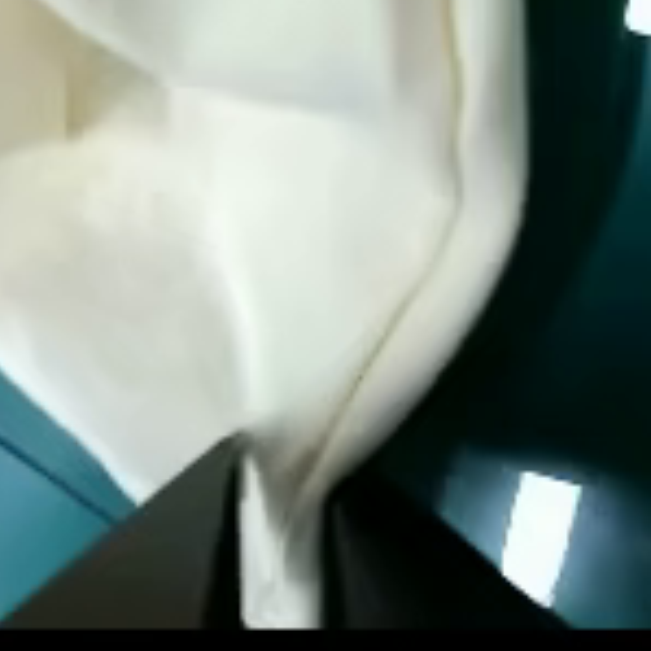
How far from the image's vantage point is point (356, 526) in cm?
13.4

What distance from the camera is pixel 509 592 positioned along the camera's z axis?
11.2 centimetres

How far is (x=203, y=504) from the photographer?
0.14 metres

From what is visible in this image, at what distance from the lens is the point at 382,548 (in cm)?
12.5
